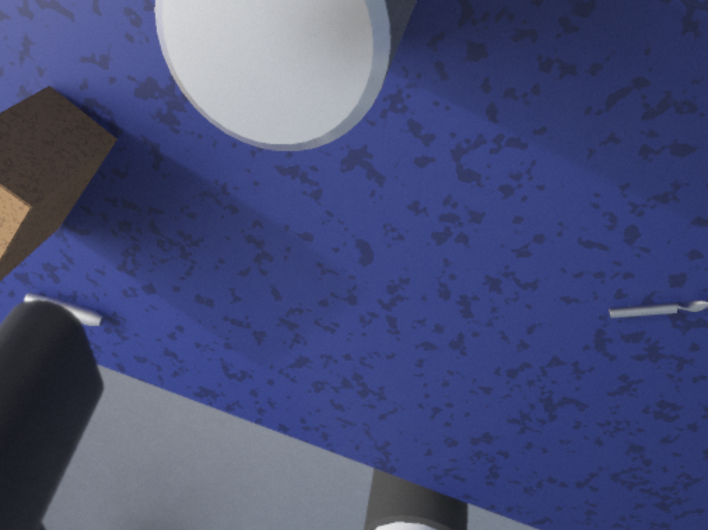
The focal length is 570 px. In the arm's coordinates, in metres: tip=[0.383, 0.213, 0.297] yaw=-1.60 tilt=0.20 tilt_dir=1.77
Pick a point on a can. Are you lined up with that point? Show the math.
Can: pixel (286, 28)
Going straight down, the gripper lands at: (454, 28)
Offset right in the picture ≈ -0.042 m
Offset up in the picture ≈ 0.028 m
Picture right, in the arm's axes = (cos(yaw), sin(yaw)) = (cos(-1.60), sin(-1.60)) = (-0.029, -1.000)
Picture up, in the arm's axes = (-sin(yaw), cos(yaw)) = (1.000, -0.029)
Move = offset right × picture right + offset up × picture up = -0.042 × (-0.029, -1.000) + 0.028 × (1.000, -0.029) = (0.029, 0.041) m
New position = tip + move = (0.383, 0.213) + (0.029, 0.041) = (0.412, 0.254) m
Distance to move = √(0.029² + 0.041²) = 0.050 m
Lined up (within 0.02 m)? 0.050 ≥ 0.02, so no
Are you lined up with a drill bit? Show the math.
Drill bit: pixel (676, 308)
Going straight down, the gripper lands at: (454, 28)
Offset right in the picture ≈ 0.135 m
Offset up in the picture ≈ -0.142 m
Picture right, in the arm's axes = (cos(yaw), sin(yaw)) = (cos(-1.60), sin(-1.60)) = (-0.029, -1.000)
Picture up, in the arm's axes = (-sin(yaw), cos(yaw)) = (1.000, -0.029)
Move = offset right × picture right + offset up × picture up = 0.135 × (-0.029, -1.000) + (-0.142) × (1.000, -0.029) = (-0.146, -0.131) m
New position = tip + move = (0.383, 0.213) + (-0.146, -0.131) = (0.237, 0.082) m
Distance to move = √((-0.146)² + (-0.131)²) = 0.196 m
Lined up (within 0.02 m)? 0.196 ≥ 0.02, so no
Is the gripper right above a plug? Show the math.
Plug: pixel (79, 309)
Going straight down, the gripper lands at: (454, 28)
Offset right in the picture ≈ -0.243 m
Offset up in the picture ≈ -0.193 m
Picture right, in the arm's axes = (cos(yaw), sin(yaw)) = (cos(-1.60), sin(-1.60)) = (-0.029, -1.000)
Picture up, in the arm's axes = (-sin(yaw), cos(yaw)) = (1.000, -0.029)
Move = offset right × picture right + offset up × picture up = -0.243 × (-0.029, -1.000) + (-0.193) × (1.000, -0.029) = (-0.186, 0.249) m
New position = tip + move = (0.383, 0.213) + (-0.186, 0.249) = (0.197, 0.462) m
Distance to move = √((-0.186)² + 0.249²) = 0.311 m
Lined up (within 0.02 m)? 0.311 ≥ 0.02, so no
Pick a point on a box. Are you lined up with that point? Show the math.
Box: pixel (4, 192)
Going straight down, the gripper lands at: (454, 28)
Offset right in the picture ≈ -0.192 m
Offset up in the picture ≈ -0.057 m
Picture right, in the arm's axes = (cos(yaw), sin(yaw)) = (cos(-1.60), sin(-1.60)) = (-0.029, -1.000)
Picture up, in the arm's axes = (-sin(yaw), cos(yaw)) = (1.000, -0.029)
Move = offset right × picture right + offset up × picture up = -0.192 × (-0.029, -1.000) + (-0.057) × (1.000, -0.029) = (-0.051, 0.194) m
New position = tip + move = (0.383, 0.213) + (-0.051, 0.194) = (0.332, 0.407) m
Distance to move = √((-0.051)² + 0.194²) = 0.201 m
Lined up (within 0.02 m)? 0.201 ≥ 0.02, so no
